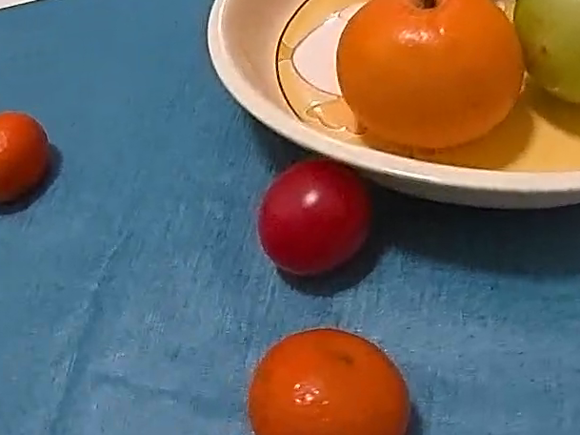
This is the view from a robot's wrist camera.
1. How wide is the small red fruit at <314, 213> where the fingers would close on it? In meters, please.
approximately 0.031 meters
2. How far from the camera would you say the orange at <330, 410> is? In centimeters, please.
approximately 12.2 centimeters
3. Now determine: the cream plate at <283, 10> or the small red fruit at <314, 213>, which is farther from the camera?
the cream plate
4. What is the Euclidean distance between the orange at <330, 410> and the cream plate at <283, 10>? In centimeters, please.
approximately 18.0 centimeters
